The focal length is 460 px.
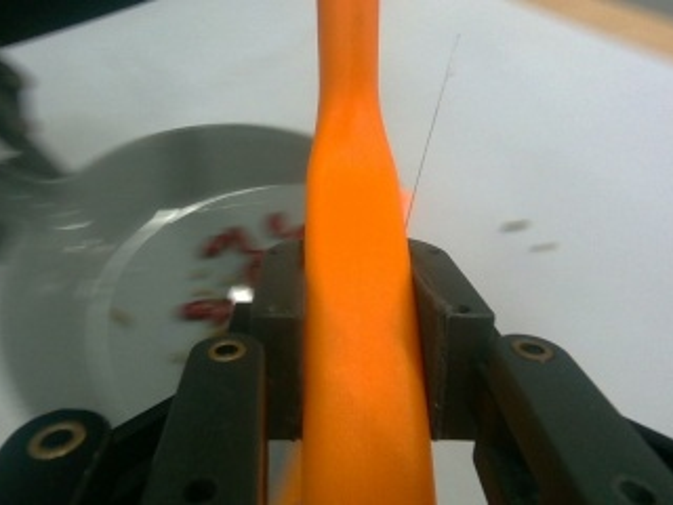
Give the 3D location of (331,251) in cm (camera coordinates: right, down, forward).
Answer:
(-0.1, 0.0, 9.2)

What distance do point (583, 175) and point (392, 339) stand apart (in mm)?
223

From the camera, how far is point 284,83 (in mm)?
314

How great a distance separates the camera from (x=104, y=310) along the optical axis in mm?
207

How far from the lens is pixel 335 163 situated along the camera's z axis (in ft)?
0.348

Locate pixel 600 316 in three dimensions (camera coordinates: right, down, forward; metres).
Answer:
(0.115, 0.028, 0.205)

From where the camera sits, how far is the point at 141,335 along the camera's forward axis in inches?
7.84

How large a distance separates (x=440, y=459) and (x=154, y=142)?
19.1 cm

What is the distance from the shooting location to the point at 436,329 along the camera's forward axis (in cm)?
7.8

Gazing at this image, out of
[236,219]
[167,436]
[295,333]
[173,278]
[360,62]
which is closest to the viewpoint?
[167,436]

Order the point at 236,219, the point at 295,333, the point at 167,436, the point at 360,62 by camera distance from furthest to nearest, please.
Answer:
the point at 236,219, the point at 360,62, the point at 295,333, the point at 167,436

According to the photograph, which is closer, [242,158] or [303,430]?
[303,430]

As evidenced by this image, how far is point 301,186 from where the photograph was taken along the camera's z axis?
254mm

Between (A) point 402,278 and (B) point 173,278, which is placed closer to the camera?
(A) point 402,278

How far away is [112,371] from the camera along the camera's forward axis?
0.621 ft

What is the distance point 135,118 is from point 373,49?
0.749 ft

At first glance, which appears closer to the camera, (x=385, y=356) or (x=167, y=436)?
(x=167, y=436)

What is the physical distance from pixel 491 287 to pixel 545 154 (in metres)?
0.104

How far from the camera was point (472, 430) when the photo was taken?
8.0 cm

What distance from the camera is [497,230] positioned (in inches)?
9.25

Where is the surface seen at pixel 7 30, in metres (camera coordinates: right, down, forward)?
(-0.262, -0.177, 0.347)

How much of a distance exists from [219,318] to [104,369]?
0.053 meters

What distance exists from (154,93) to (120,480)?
0.990 ft
